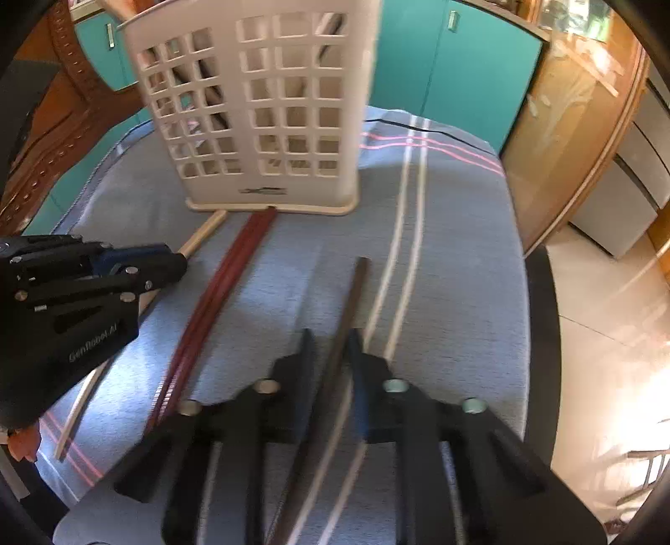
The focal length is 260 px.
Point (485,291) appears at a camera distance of 13.3 centimeters.
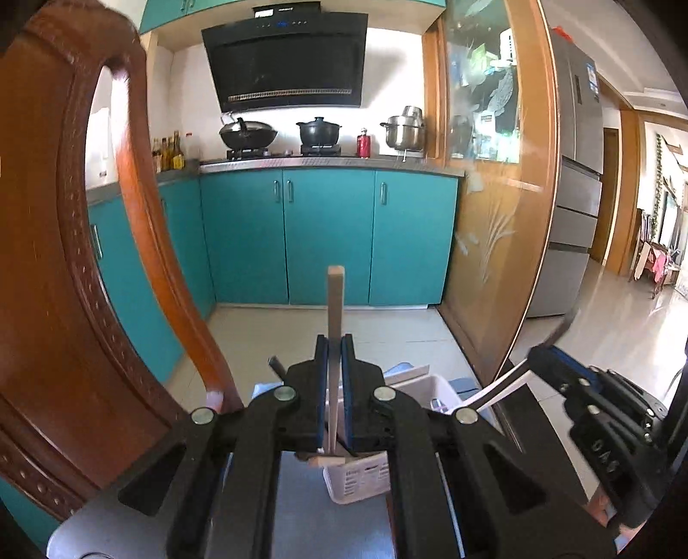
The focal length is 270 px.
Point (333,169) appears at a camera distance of 112.3 centimeters.
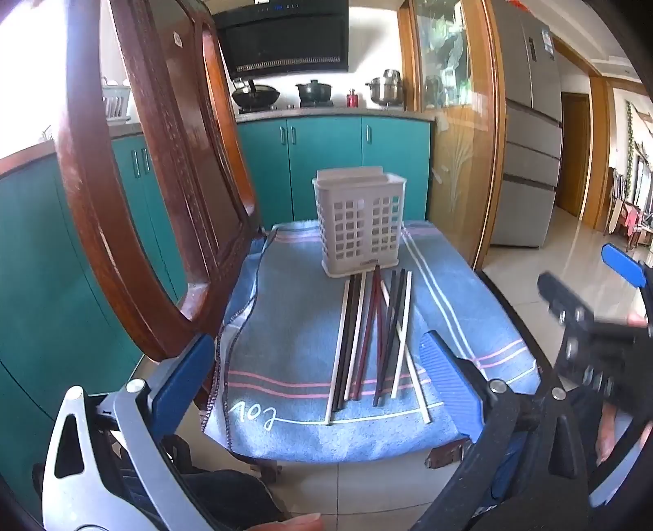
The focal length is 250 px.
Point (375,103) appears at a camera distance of 156.4 centimeters.
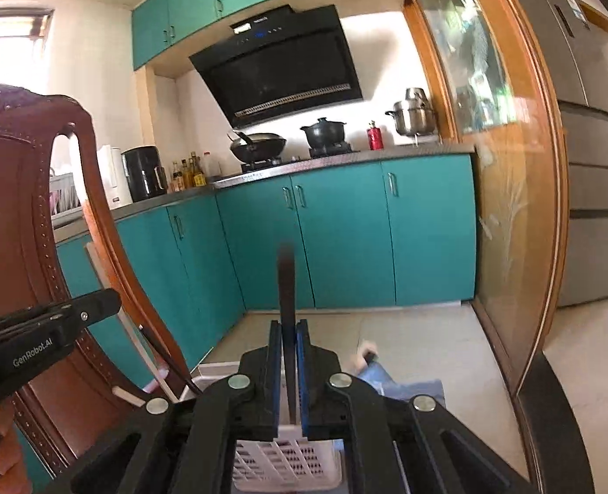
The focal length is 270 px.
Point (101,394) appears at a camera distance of 23.7 centimeters.
